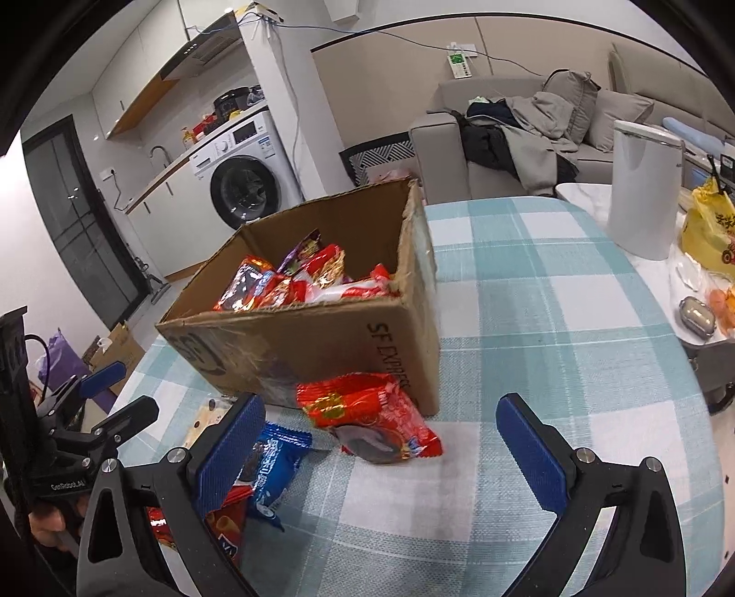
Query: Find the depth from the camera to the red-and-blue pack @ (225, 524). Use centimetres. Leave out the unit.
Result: 12.0
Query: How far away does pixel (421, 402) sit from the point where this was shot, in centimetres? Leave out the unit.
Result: 17.2
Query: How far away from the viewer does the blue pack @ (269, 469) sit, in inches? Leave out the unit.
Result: 6.2
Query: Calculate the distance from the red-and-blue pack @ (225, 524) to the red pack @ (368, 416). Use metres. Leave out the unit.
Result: 0.120
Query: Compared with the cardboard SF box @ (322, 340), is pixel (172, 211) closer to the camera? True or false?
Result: False
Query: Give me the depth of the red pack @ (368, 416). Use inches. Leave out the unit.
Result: 5.4
